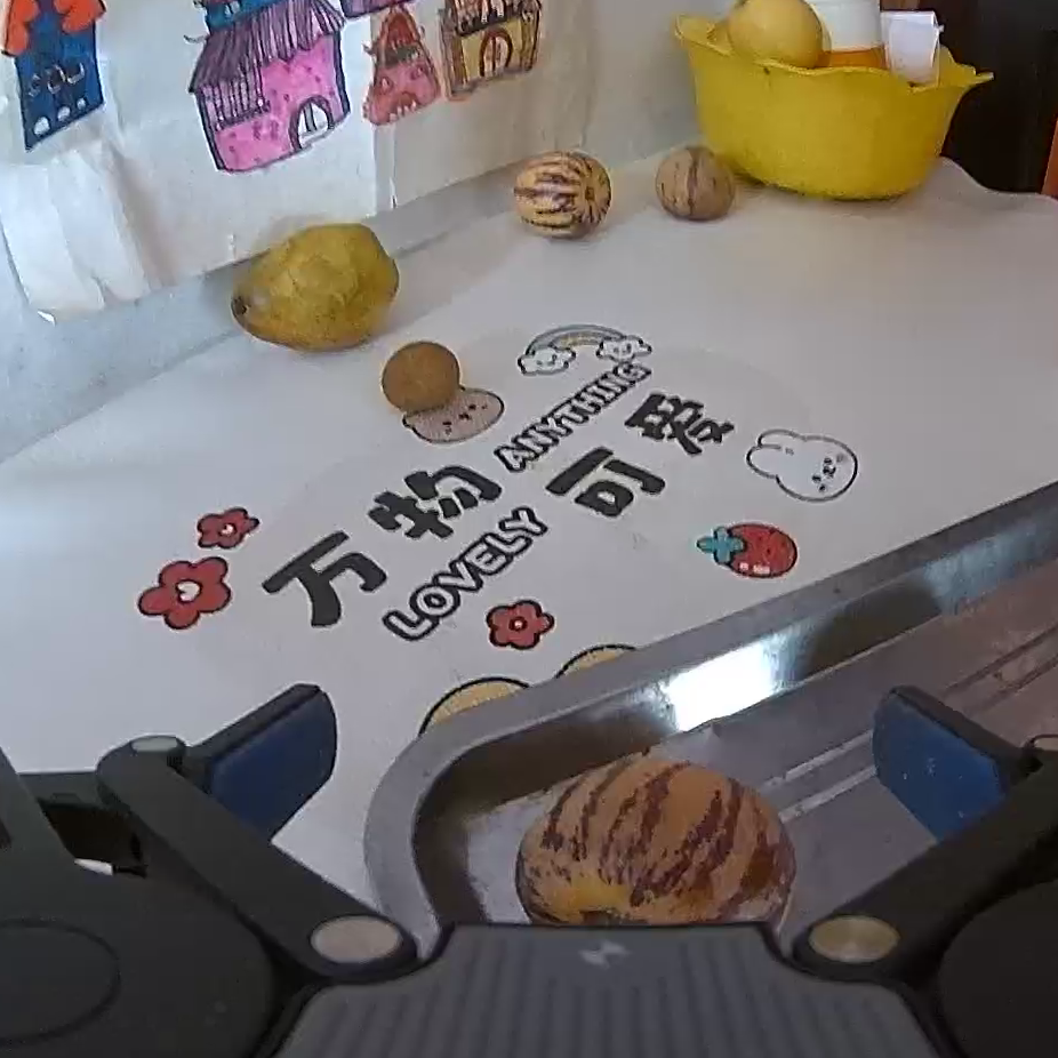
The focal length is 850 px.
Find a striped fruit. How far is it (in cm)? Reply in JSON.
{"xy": [643, 838], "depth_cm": 14.3}
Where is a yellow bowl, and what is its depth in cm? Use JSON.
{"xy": [827, 131], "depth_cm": 47.1}
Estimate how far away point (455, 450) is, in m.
0.306
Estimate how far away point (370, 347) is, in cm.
36.0
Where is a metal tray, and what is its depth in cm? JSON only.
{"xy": [1031, 611], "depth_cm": 24.4}
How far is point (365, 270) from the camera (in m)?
0.338
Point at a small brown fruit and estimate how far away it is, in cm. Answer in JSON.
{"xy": [695, 183], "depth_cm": 47.4}
